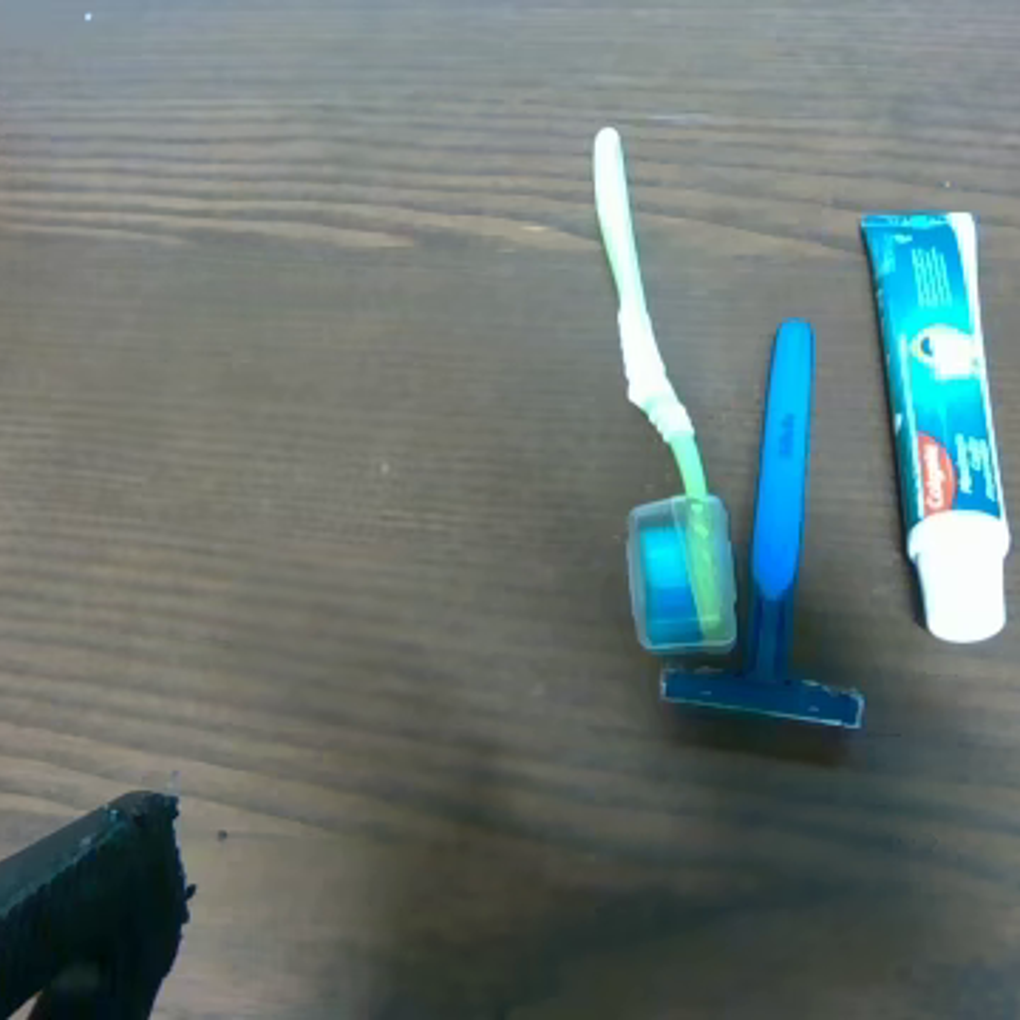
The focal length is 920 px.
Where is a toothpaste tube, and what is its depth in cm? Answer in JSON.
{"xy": [919, 242], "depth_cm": 25.6}
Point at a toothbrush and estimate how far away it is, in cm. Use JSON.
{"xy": [647, 383], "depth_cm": 25.1}
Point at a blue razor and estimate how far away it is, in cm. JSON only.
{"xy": [760, 692], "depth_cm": 19.5}
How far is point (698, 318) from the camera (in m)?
0.266
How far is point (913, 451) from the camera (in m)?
0.216
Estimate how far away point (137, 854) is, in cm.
8.7
